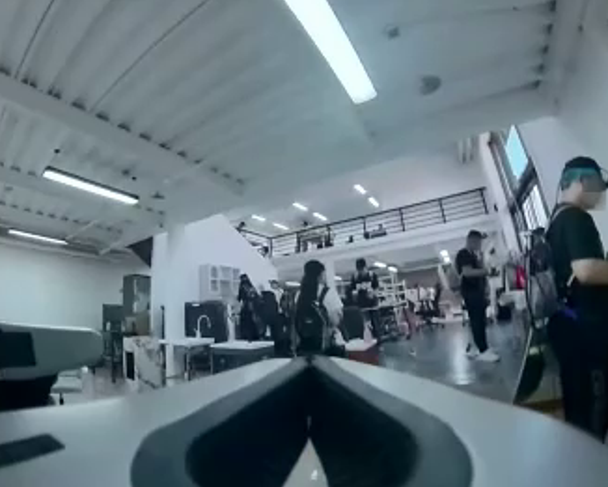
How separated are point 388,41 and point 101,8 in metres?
1.91

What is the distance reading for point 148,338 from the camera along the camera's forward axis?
384.3 centimetres

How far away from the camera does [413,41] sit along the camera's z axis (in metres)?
1.66

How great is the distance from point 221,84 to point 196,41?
0.43 metres

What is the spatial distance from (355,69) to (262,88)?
33.71 inches

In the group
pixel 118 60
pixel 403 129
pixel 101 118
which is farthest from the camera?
pixel 403 129

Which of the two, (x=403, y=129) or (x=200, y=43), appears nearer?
(x=200, y=43)

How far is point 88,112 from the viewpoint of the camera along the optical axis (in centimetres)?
200.0

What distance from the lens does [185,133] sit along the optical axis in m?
2.52

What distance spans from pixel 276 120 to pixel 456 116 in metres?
1.77

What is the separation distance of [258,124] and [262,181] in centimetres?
110.3

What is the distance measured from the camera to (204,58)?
1701 mm

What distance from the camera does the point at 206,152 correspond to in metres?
2.88

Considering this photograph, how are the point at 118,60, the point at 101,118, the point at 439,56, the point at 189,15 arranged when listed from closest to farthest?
1. the point at 189,15
2. the point at 118,60
3. the point at 439,56
4. the point at 101,118

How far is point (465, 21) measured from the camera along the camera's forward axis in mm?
1455

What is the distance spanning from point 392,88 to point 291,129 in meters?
1.03

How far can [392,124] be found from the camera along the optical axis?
2.67 metres

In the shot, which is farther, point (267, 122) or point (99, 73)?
point (267, 122)

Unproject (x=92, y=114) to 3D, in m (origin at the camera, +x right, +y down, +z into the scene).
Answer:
(-1.901, -1.115, 2.030)

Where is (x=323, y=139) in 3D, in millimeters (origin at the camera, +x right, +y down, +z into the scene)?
(207, -1108, 2860)

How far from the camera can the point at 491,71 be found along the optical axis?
6.243 feet

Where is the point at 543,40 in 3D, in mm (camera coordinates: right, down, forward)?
(1916, -1588, 1491)

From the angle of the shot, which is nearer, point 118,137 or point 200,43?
point 200,43
